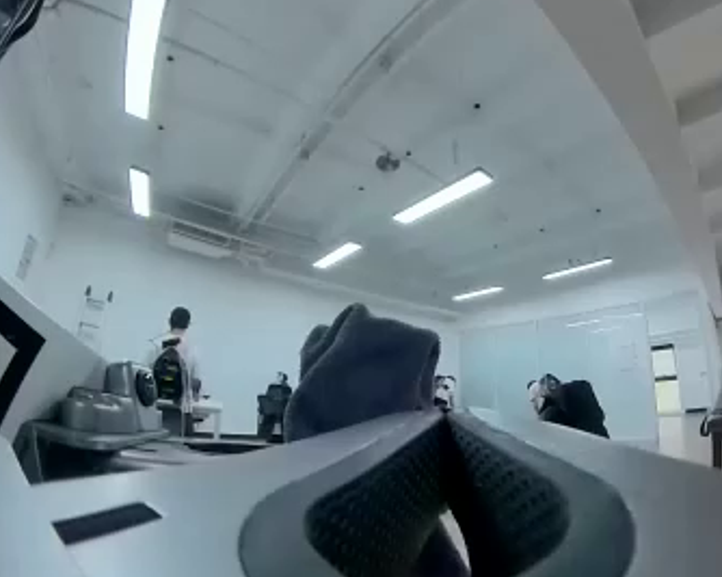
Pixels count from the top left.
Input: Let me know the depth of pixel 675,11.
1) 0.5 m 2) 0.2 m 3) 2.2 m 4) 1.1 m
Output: 4
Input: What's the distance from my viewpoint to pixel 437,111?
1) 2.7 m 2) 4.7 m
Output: 1
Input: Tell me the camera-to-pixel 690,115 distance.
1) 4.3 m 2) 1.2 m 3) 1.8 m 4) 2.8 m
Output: 3
